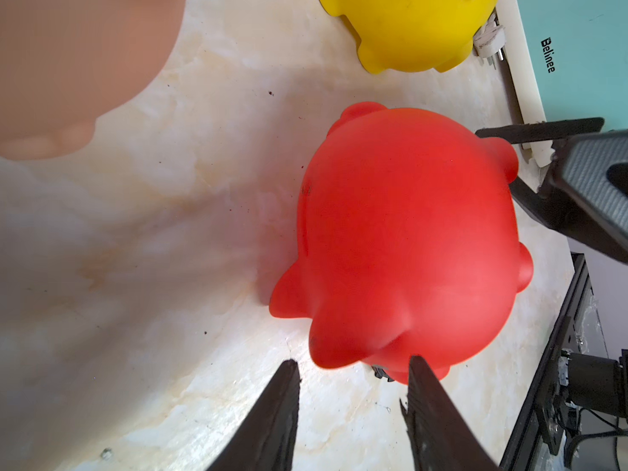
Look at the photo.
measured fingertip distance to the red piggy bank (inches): 1.5
